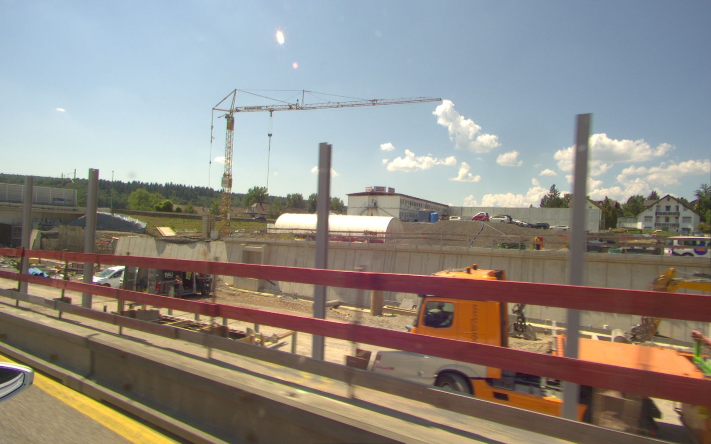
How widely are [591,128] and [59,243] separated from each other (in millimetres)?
81076

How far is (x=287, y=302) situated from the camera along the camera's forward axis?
2936 centimetres

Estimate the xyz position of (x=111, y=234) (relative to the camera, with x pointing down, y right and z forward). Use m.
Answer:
(1.05, -46.09, 68.59)

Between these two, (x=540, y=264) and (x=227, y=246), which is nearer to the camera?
(x=540, y=264)

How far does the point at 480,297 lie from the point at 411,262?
2054cm

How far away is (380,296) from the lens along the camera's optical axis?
91.8 feet

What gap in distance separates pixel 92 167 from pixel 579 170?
49.0ft

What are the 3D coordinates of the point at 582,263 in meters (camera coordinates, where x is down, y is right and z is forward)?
(0.54, 3.71, 5.95)

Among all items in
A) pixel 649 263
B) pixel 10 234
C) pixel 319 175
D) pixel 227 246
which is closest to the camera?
pixel 319 175

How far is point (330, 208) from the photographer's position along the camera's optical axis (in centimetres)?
850

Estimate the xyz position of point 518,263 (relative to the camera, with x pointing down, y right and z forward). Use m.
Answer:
(2.39, 11.66, 26.01)

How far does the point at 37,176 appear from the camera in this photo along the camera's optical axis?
15.6 meters

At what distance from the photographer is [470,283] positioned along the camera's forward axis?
9957 millimetres

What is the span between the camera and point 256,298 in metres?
30.0

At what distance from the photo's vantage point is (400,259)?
30.8 meters

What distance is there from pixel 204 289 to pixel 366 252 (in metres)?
13.5

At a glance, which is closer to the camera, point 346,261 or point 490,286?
point 490,286

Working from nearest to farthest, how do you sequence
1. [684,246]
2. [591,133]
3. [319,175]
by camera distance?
[591,133] < [319,175] < [684,246]

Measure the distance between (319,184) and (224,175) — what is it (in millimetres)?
58605

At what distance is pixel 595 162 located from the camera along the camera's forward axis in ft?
19.1

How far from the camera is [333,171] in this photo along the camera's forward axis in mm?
8467

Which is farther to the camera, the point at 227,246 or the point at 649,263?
the point at 227,246

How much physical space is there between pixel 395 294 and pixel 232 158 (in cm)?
4404
